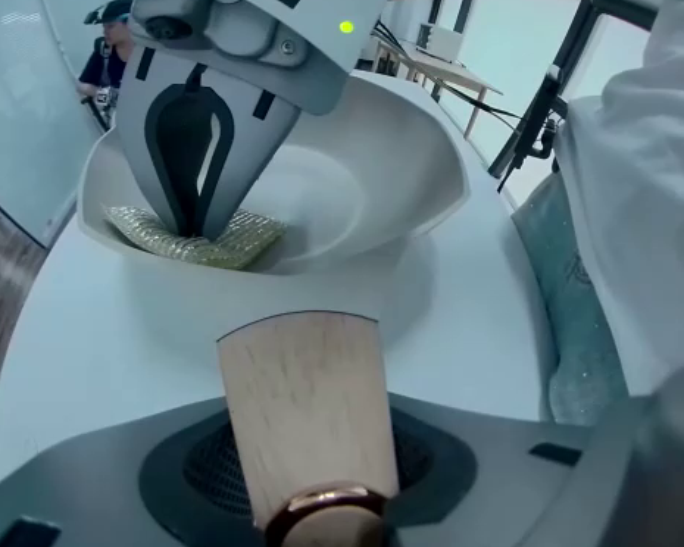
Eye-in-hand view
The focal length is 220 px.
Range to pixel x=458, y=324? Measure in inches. About 7.4 in
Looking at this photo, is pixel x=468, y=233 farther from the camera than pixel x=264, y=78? Yep
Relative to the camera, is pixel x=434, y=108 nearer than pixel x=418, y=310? Nope
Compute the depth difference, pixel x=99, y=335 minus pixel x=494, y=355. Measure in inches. About -2.6 in
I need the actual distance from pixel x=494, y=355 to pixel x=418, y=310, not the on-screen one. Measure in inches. About 3.5 in
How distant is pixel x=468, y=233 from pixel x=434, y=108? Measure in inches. About 17.9 in
